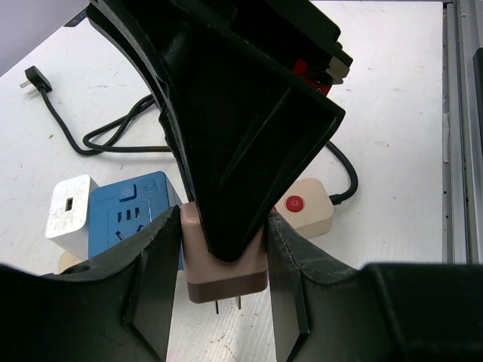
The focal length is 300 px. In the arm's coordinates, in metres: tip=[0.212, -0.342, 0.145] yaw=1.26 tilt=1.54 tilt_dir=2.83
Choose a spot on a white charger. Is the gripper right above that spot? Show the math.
White charger: at (66, 229)
Going straight down, the gripper lands at: (225, 217)
Offset right in the picture ≈ -0.123 m
Offset up in the picture ≈ 0.023 m (measured parallel to the ground, though from here the point appears below the landing spot)
Picture right, in the arm's axes = (cos(yaw), sin(yaw)) = (cos(1.26), sin(1.26)) = (0.306, 0.952)
Picture up, in the arm's axes = (-sin(yaw), cos(yaw)) = (-0.952, 0.306)
Move = offset right * picture right + offset up * picture up = -0.123 * (0.306, 0.952) + 0.023 * (-0.952, 0.306) = (-0.060, -0.110) m
Goal = tip + move = (0.212, -0.342) + (-0.060, -0.110) = (0.152, -0.452) m
Distance to move = sqrt((-0.060)^2 + (-0.110)^2) = 0.125 m
Lined up (within 0.02 m)? 0.125 >= 0.02, so no
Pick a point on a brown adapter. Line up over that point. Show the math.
Brown adapter: at (213, 279)
Going straight down, the gripper lands at: (225, 217)
Offset right in the picture ≈ -0.007 m
Offset up in the picture ≈ -0.028 m
Picture right, in the arm's axes = (cos(yaw), sin(yaw)) = (cos(1.26), sin(1.26)) = (0.306, 0.952)
Picture up, in the arm's axes = (-sin(yaw), cos(yaw)) = (-0.952, 0.306)
Move = offset right * picture right + offset up * picture up = -0.007 * (0.306, 0.952) + (-0.028) * (-0.952, 0.306) = (0.025, -0.015) m
Goal = tip + move = (0.212, -0.342) + (0.025, -0.015) = (0.237, -0.357) m
Distance to move = sqrt(0.025^2 + (-0.015)^2) = 0.029 m
Lined up before moving (within 0.02 m)? 0.029 >= 0.02, so no
